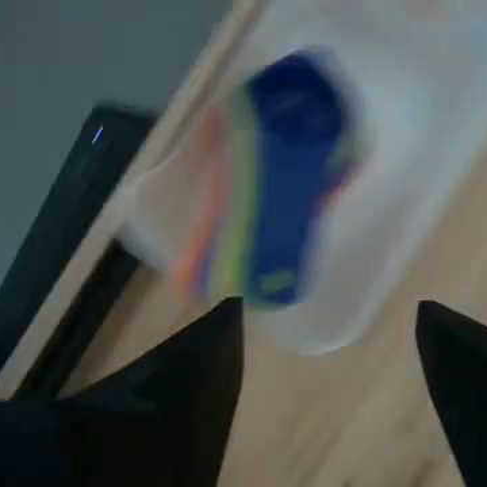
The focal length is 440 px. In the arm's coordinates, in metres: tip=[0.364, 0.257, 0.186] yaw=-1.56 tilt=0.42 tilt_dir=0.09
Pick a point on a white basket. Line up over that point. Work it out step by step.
White basket: at (430, 56)
Where the gripper would land: (329, 300)
Error right in the image ≈ 0.061 m
Error up in the image ≈ 0.138 m
Image right, in the arm's axes = (cos(yaw), sin(yaw)) = (cos(-1.56), sin(-1.56)) = (0.011, -1.000)
Image up, in the arm's axes = (-sin(yaw), cos(yaw)) = (1.000, 0.011)
Move = error right * image right + error up * image up = 0.061 * (0.011, -1.000) + 0.138 * (1.000, 0.011) = (0.139, -0.059) m
Goal = tip + move = (0.364, 0.257) + (0.139, -0.059) = (0.503, 0.198) m
Length of the move = sqrt(0.139^2 + (-0.059)^2) = 0.151 m
Lined up before moving (within 0.02 m)? 0.151 >= 0.02, so no
